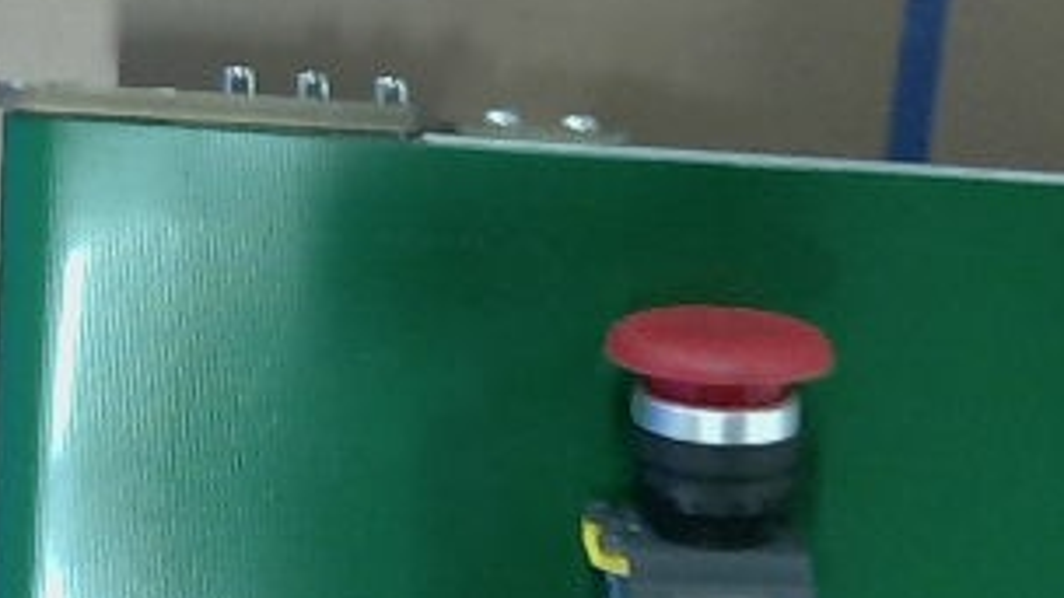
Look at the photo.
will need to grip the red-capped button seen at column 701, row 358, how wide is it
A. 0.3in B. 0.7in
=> B
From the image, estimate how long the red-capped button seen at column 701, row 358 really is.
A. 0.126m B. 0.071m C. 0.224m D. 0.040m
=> D
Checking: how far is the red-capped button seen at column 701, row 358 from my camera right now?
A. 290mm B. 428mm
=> A
